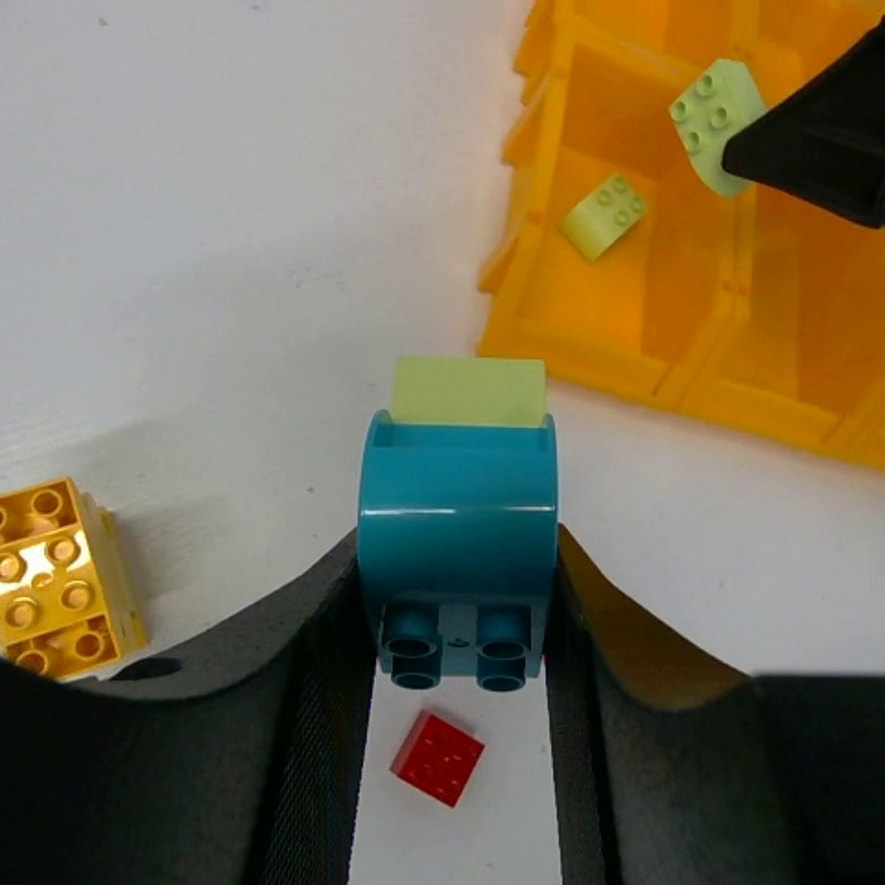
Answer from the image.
> Please say whether the light green lego at (611, 211) is narrow enough for gripper fingers that open to 10mm.
no
> In this image, would the light green lego at (611, 211) be right or left of the light green brick at (463, 391)?
right
> Is the light green brick at (463, 391) at a larger or smaller distance from the camera than the light green lego at (611, 211)? Say farther or closer.
closer
> In this photo, which way must the light green brick at (463, 391) travel vertically to reach the light green lego at (611, 211): up or down?
up
